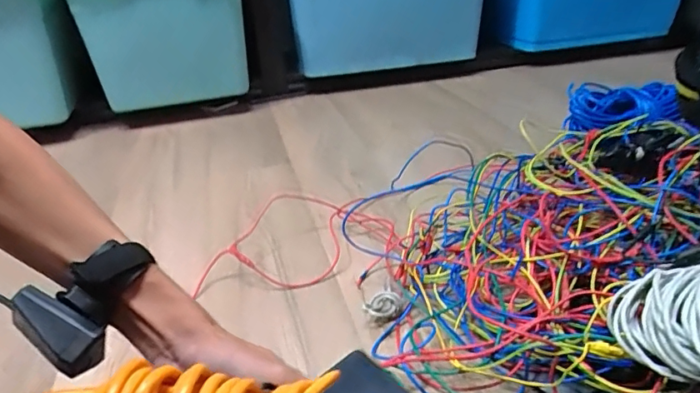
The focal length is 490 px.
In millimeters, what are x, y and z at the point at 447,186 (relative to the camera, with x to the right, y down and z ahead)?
(181, -19, 917)

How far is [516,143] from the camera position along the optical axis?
1.137 m

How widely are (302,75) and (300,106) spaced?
0.390 ft

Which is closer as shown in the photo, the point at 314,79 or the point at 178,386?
the point at 178,386

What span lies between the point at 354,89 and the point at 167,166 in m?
0.623

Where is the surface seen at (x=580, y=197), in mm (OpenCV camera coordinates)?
(282, 2, 601)

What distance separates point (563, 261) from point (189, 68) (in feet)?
3.137

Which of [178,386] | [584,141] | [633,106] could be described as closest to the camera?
[178,386]

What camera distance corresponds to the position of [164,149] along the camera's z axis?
1212 millimetres

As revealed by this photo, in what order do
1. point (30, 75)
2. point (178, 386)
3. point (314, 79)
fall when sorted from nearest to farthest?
1. point (178, 386)
2. point (30, 75)
3. point (314, 79)

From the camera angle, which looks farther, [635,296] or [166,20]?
[166,20]

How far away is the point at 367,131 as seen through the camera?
1251 mm

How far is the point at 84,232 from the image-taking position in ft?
1.181

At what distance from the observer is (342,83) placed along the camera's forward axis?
1498 millimetres

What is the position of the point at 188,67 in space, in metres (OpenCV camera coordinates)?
(-0.384, -0.306, 1.167)

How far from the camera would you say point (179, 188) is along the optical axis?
1052 millimetres

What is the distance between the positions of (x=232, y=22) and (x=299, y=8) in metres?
0.232

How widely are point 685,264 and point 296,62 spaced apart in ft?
3.944

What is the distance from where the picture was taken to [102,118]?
4.178ft

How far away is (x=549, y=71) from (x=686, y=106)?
728 mm

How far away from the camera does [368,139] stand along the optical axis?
1219 millimetres

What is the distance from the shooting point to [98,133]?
49.27 inches

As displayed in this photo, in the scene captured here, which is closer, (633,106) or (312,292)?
(312,292)
